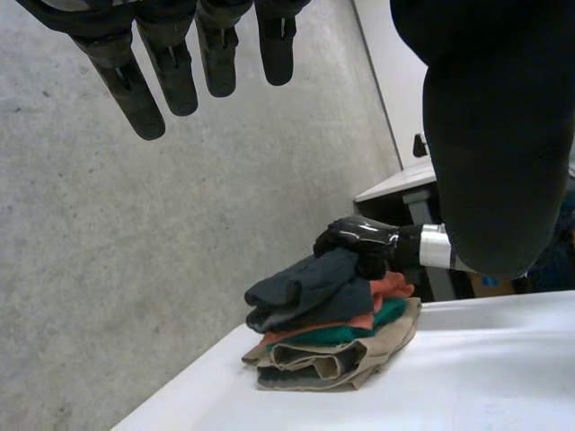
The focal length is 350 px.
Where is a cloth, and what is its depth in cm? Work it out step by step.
Position in the image: (294, 367)
Endpoints: (258, 382), (413, 334)
Apparent span = sqrt((413 - 258)^2 + (382 - 334)^2) = 162 px
Physical span: about 25.6 cm
Distance from the camera = focal length * physical span / apparent span = 350 * 25.6 / 162 = 55.3 cm
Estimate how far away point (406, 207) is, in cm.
175.2
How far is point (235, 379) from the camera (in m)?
0.622
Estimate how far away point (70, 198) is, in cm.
62.8
